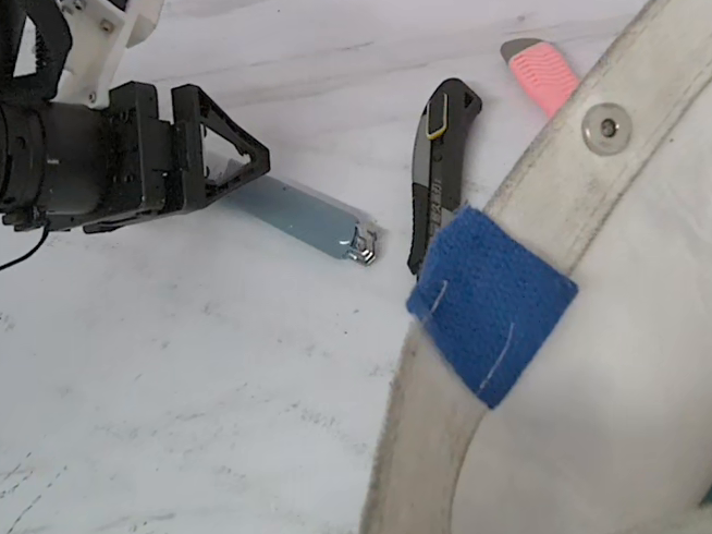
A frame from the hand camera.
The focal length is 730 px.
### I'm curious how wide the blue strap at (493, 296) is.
approximately 35 millimeters

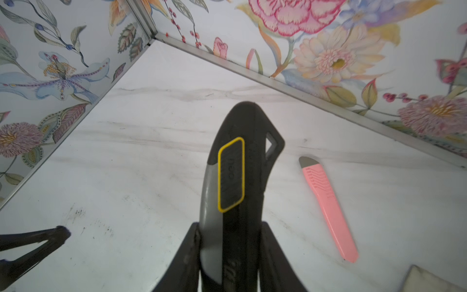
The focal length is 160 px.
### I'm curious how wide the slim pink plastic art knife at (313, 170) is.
approximately 27 millimeters

